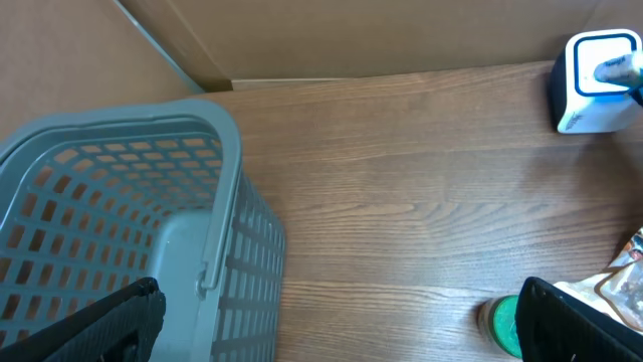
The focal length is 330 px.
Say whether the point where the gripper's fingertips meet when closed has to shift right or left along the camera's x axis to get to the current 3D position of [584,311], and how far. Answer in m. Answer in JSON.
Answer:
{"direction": "right", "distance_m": 0.058}

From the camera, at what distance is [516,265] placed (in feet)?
1.46

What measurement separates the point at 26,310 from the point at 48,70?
1.123 ft

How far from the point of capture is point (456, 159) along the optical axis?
1.716 feet

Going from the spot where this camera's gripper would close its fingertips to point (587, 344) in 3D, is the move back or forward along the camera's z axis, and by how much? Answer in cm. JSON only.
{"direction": "back", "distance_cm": 2.9}

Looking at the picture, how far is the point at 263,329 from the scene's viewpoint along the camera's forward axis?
1.345ft

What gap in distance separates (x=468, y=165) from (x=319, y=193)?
0.798 feet

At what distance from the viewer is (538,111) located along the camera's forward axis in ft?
1.71

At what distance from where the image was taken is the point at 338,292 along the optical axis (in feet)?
1.60

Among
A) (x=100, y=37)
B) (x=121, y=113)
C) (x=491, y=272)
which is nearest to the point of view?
(x=121, y=113)

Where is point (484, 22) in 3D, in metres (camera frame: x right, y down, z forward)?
(0.256, -0.250, 0.510)

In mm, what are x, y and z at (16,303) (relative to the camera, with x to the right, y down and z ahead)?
(-319, 127, 338)

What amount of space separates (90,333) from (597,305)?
1.757 ft

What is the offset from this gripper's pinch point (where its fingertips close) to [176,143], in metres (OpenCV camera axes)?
(-0.156, -0.075, 0.254)

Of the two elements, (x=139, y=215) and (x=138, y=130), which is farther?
(x=139, y=215)

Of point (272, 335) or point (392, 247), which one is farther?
point (392, 247)

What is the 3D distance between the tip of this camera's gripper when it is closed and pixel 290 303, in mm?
433

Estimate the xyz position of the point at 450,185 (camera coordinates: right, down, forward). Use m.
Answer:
(0.200, 0.006, 0.509)

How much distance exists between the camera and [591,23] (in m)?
0.49

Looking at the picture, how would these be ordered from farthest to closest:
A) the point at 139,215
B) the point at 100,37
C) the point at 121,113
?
1. the point at 100,37
2. the point at 139,215
3. the point at 121,113

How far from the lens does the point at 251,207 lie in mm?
355

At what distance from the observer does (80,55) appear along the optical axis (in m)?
0.52

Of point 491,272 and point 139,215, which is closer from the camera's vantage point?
point 491,272

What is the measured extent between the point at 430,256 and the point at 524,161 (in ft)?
0.68

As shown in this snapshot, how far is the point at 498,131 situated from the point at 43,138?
0.60 m

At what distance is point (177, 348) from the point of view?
50.8 cm

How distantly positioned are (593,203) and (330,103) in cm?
44.1
